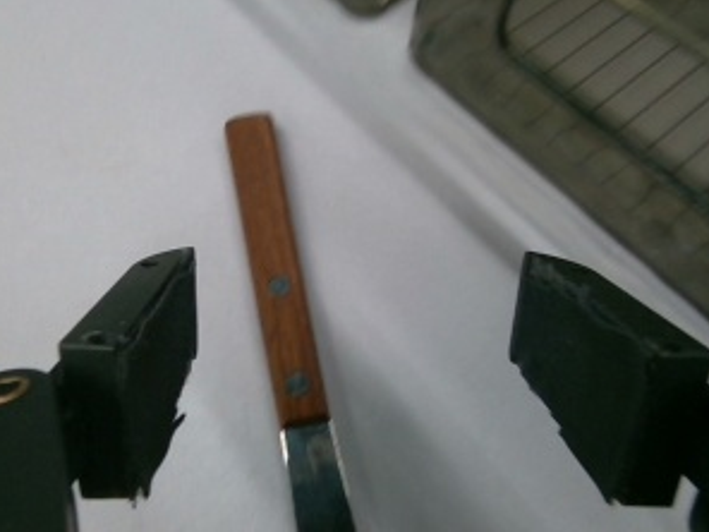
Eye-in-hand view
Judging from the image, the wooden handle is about 9.5 cm long.
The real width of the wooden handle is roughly 1.3 cm.
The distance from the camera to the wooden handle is 14.6 cm.
